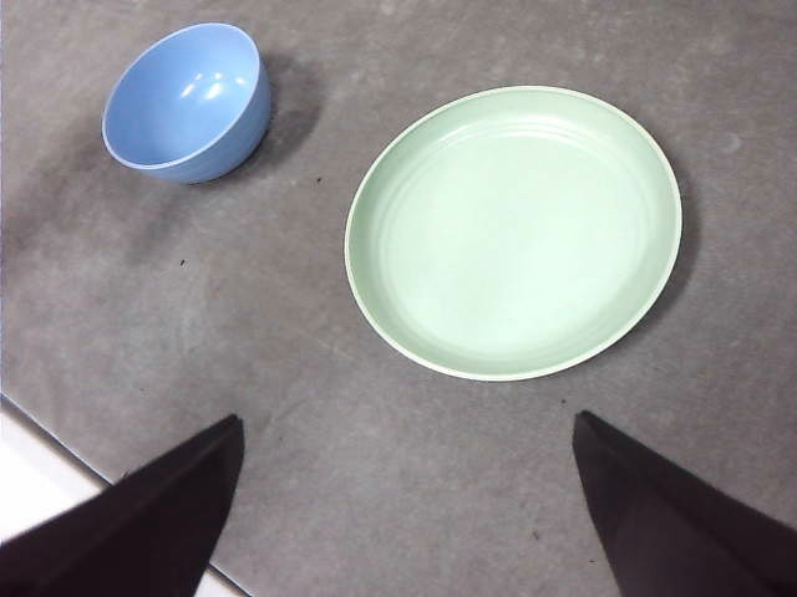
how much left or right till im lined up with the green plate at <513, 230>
Around 3 in right.
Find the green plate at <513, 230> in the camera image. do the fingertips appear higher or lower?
In the camera image, the fingertips appear lower than the green plate at <513, 230>.
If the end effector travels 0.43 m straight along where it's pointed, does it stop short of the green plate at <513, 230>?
no
